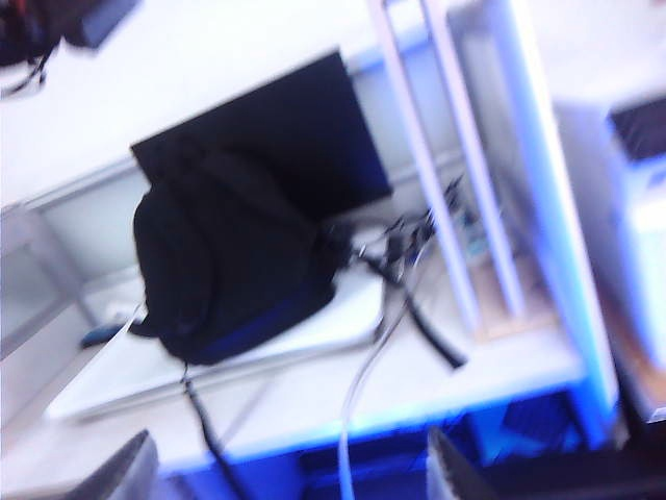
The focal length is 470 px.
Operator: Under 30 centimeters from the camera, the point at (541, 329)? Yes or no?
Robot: no
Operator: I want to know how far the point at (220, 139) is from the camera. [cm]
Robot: The point at (220, 139) sits about 103.9 centimeters away.
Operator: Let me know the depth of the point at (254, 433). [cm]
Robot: Its depth is about 73.8 centimeters.
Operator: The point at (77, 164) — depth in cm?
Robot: I'd say 128.0 centimeters.
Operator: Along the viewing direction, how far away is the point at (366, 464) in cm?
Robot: About 160.7 centimeters from the camera.
